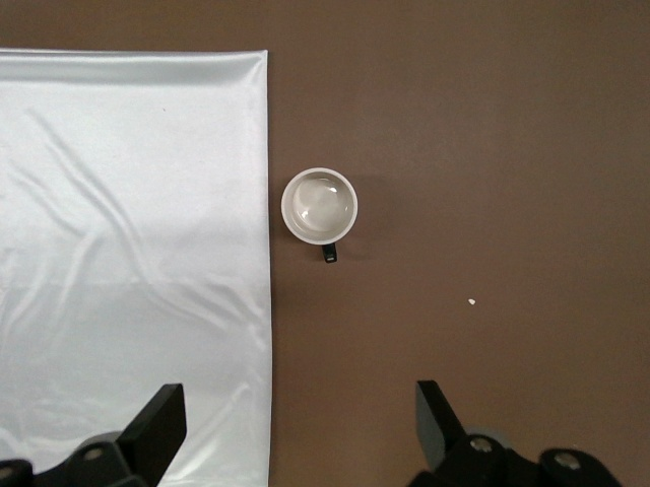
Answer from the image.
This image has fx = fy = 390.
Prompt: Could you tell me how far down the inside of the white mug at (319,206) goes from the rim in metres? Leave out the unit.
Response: 0.071

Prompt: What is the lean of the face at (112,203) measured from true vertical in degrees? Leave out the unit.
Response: 89

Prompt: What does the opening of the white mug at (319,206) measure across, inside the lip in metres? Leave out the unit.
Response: 0.088

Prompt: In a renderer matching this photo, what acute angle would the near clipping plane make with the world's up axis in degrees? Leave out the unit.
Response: 81

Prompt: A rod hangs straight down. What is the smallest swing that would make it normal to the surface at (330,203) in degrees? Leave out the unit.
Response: 2

